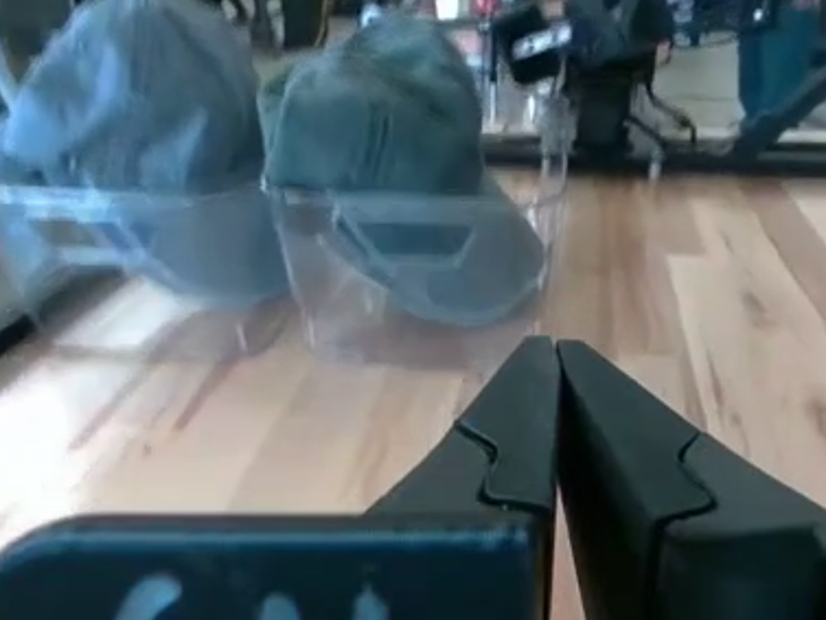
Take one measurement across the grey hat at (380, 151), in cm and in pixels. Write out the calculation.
Real size ≈ 18.3 cm
Opposite edges: (329, 49), (467, 325)
Apparent size = √((467 − 329)² + (325 − 49)²) = 309 px
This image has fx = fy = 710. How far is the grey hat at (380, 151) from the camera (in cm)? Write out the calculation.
Distance = focal length × real size / apparent size = 710 × 18.3 / 309 = 42.0 cm
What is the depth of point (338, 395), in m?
0.374
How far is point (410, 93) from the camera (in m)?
0.416
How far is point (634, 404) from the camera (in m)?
0.081
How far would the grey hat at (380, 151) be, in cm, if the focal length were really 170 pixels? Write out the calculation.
Distance = focal length × real size / apparent size = 170 × 18.3 / 309 = 10.1 cm
